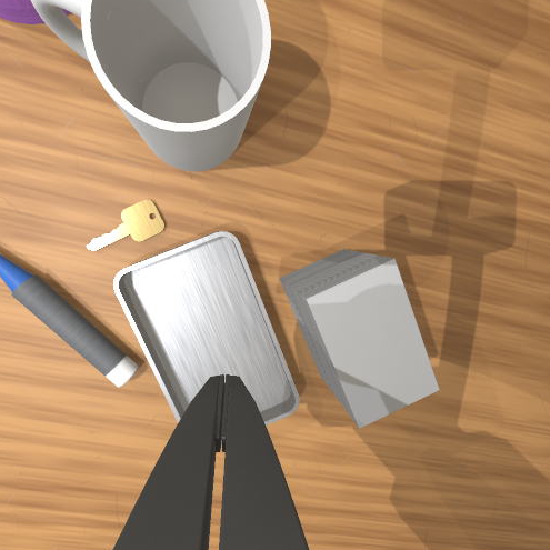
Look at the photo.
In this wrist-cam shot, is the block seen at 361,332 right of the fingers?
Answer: yes
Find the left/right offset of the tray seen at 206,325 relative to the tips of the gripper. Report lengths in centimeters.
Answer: left: 2.1
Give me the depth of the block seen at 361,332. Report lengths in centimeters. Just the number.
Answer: 18.6
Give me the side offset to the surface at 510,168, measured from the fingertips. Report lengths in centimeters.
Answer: right: 20.4
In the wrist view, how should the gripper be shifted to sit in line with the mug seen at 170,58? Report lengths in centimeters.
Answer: left: 3.5; up: 11.0
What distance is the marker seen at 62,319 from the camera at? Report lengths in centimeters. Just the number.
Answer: 21.7
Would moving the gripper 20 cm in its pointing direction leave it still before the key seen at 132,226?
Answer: no
